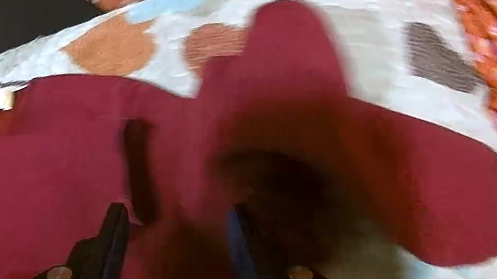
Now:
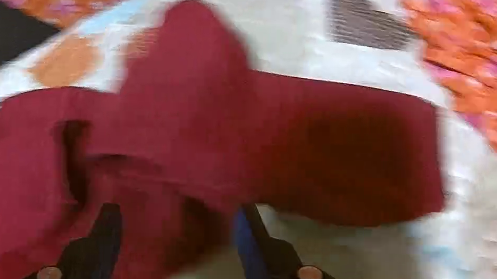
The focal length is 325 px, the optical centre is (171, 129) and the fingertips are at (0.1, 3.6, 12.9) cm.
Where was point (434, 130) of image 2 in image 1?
[496, 178]
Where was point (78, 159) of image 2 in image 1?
[143, 164]
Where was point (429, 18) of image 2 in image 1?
[495, 66]
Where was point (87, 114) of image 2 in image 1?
[148, 112]
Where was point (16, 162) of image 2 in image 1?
[54, 158]
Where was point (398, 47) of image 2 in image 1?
[467, 90]
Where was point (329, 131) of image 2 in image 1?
[410, 165]
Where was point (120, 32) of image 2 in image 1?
[179, 23]
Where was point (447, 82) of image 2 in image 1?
out of view
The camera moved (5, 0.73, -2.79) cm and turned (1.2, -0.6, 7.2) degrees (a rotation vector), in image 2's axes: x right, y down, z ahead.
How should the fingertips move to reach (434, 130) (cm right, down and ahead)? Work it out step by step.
In image 1: (496, 178)
Lens distortion: too large to triangulate
Depth ≈ 15.2 cm
Right of the camera ≈ 16.2 cm
Down from the camera ≈ 0.0 cm
From the fingertips = (right, down, depth) - fingertips = (16.2, 0.0, 15.2) - (0.1, 3.6, 12.9) = (16.1, -3.6, 2.3) cm
Between the fingers? no
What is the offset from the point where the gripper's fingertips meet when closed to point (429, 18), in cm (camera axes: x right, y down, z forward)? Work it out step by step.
In image 1: (495, 66)
Lens distortion: too large to triangulate
Depth ≈ 18.3 cm
Right of the camera ≈ 20.2 cm
Down from the camera ≈ -8.7 cm
From the fingertips = (right, down, depth) - fingertips = (20.2, -8.7, 18.3) - (0.1, 3.6, 12.9) = (20.1, -12.3, 5.4) cm
Between the fingers? no
